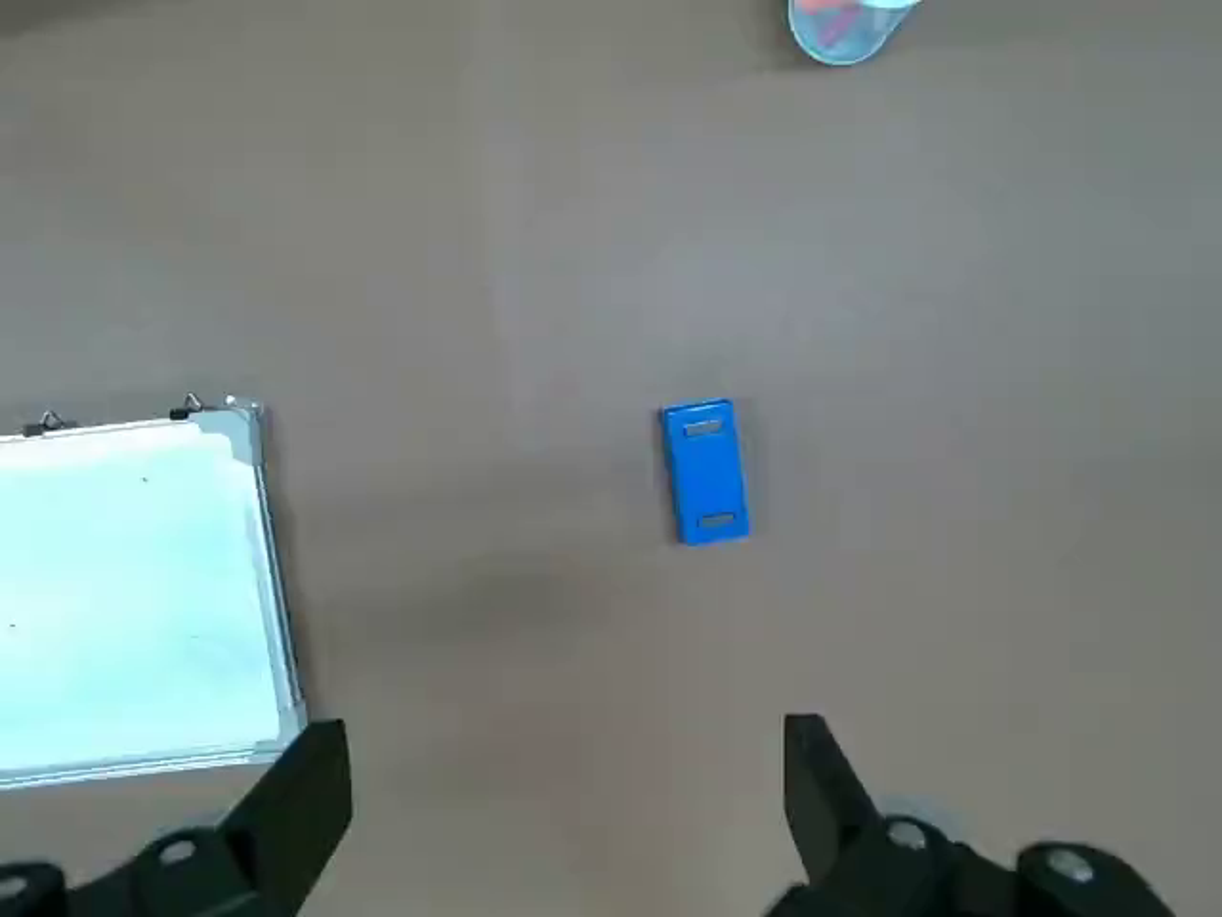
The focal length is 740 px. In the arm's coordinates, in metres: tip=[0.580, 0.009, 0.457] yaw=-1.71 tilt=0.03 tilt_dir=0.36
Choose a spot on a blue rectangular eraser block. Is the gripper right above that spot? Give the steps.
Blue rectangular eraser block: at (697, 430)
Going straight down, the gripper lands at: (611, 477)
Offset right in the image ~ 0.066 m
Offset up in the image ~ 0.040 m
Image right, in the arm's axes = (cos(yaw), sin(yaw)) = (cos(-1.71), sin(-1.71)) = (-0.139, -0.990)
Image up, in the arm's axes = (-sin(yaw), cos(yaw)) = (0.990, -0.139)
Move = offset right * image right + offset up * image up = 0.066 * (-0.139, -0.990) + 0.040 * (0.990, -0.139) = (0.030, -0.071) m
New position = tip + move = (0.580, 0.009) + (0.030, -0.071) = (0.610, -0.062) m
Length of the move = sqrt(0.030**2 + (-0.071)**2) = 0.077 m
Lined up (within 0.02 m)? 0.077 >= 0.02, so no
